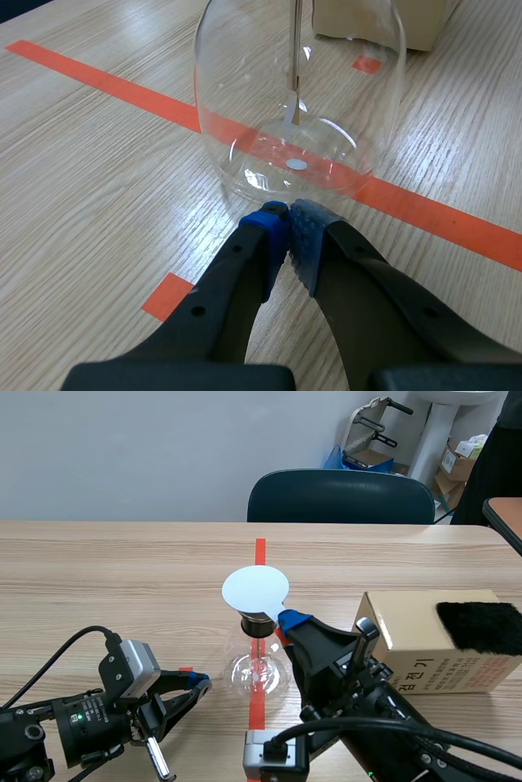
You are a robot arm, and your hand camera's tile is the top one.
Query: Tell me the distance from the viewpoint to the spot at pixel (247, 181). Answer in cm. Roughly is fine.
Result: approximately 17 cm
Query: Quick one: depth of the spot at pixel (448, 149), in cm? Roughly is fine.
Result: approximately 18 cm
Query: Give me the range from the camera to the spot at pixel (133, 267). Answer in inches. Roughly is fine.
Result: approximately 6 in
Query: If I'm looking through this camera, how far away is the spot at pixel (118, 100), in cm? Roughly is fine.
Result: approximately 24 cm
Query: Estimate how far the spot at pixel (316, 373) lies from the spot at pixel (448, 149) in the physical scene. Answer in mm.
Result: approximately 144 mm
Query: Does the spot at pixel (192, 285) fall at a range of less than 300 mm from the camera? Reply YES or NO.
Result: YES
